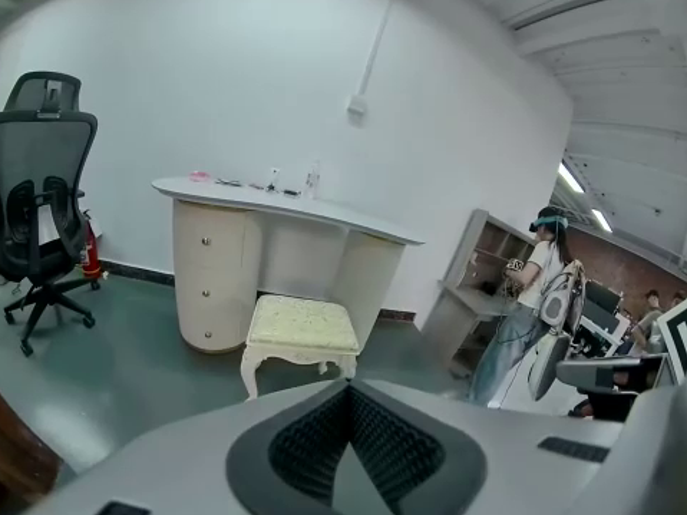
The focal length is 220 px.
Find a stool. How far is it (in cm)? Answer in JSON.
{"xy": [296, 330], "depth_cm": 63.7}
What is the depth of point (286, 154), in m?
1.022
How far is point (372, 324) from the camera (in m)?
1.104
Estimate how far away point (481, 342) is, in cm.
166.7
